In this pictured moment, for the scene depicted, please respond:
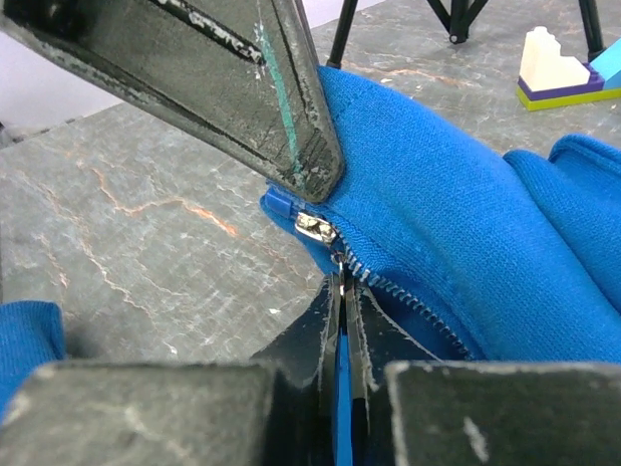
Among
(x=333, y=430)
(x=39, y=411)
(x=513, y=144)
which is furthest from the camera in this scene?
(x=513, y=144)

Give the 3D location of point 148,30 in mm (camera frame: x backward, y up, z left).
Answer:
(-104, 47, 37)

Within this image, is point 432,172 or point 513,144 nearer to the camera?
point 432,172

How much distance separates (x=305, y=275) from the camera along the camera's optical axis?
292mm

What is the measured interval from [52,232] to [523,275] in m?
0.384

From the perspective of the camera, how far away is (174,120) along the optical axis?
0.104 m

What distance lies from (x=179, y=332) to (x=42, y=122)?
1.394 ft

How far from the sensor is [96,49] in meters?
0.106

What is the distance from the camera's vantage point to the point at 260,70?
10.3 centimetres

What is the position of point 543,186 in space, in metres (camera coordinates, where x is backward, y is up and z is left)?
(-0.104, 0.012, -0.058)

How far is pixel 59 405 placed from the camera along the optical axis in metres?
0.033

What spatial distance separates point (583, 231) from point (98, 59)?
4.71 inches

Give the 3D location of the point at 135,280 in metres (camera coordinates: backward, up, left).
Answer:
(-0.320, -0.034, 0.123)

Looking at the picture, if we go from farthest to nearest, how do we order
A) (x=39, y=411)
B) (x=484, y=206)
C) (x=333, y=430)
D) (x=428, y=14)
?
(x=428, y=14)
(x=484, y=206)
(x=333, y=430)
(x=39, y=411)

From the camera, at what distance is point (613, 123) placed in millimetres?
338

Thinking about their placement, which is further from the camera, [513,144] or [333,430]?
[513,144]

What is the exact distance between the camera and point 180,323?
28.6cm

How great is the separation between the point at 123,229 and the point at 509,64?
397mm

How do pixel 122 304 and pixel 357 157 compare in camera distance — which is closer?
pixel 357 157

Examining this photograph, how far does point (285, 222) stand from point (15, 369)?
0.187 meters

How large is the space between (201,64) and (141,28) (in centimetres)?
1.6

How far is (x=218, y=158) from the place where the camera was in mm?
407

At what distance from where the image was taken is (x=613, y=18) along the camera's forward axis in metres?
0.458
